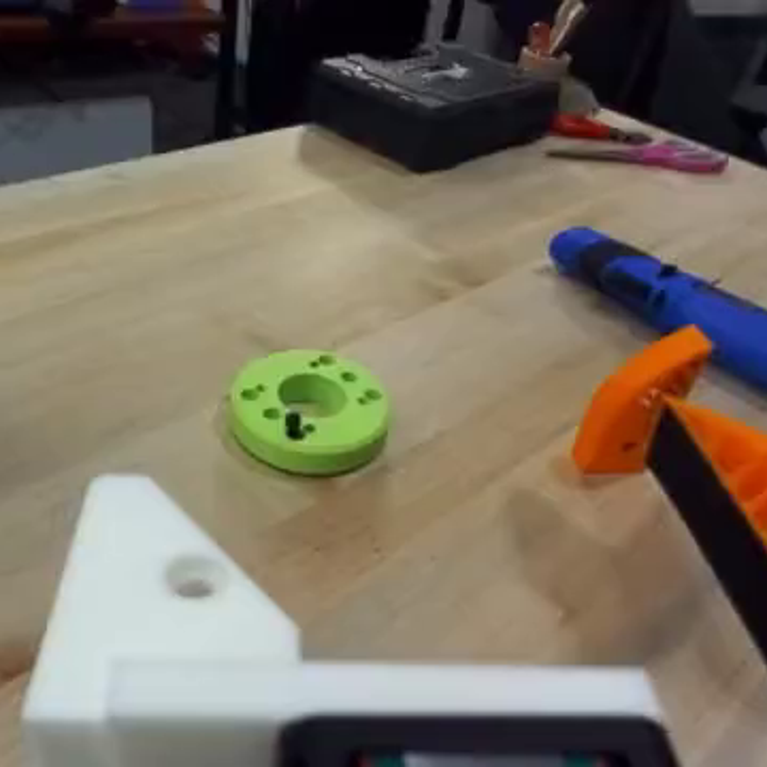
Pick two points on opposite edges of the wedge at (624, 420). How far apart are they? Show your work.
Physical size ≈ 8.8 cm
Edges: (592, 474), (676, 333)
Size in pixels = √((676 - 592)² + (474 - 333)²) = 164 px
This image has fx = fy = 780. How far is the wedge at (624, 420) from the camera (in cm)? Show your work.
Depth = focal length × physical size / size in pixels = 780 × 8.8 / 164 = 41.9 cm
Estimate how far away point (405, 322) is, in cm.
53.1
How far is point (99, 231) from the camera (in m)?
0.587
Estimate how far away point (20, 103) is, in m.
1.558
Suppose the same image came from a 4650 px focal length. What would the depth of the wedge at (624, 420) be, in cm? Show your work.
Depth = focal length × physical size / size in pixels = 4650 × 8.8 / 164 = 249.5 cm
